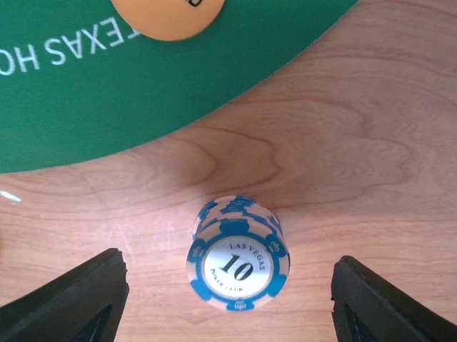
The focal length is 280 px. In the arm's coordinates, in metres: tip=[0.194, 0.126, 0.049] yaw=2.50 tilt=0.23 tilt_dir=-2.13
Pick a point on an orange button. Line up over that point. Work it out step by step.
Orange button: at (161, 19)
Going straight down, the gripper lands at: (232, 255)
Error right in the picture ≈ -0.030 m
Error up in the picture ≈ 0.089 m
Picture right, in the arm's axes = (cos(yaw), sin(yaw)) = (cos(2.50), sin(2.50)) = (-0.801, 0.598)
Picture up, in the arm's axes = (-sin(yaw), cos(yaw)) = (-0.598, -0.801)
Move = error right * picture right + error up * picture up = -0.030 * (-0.801, 0.598) + 0.089 * (-0.598, -0.801) = (-0.029, -0.089) m
New position = tip + move = (0.194, 0.126) + (-0.029, -0.089) = (0.165, 0.037) m
Length of the move = sqrt((-0.029)^2 + (-0.089)^2) = 0.094 m
Lined up to begin with (within 0.02 m)? 0.094 >= 0.02, so no
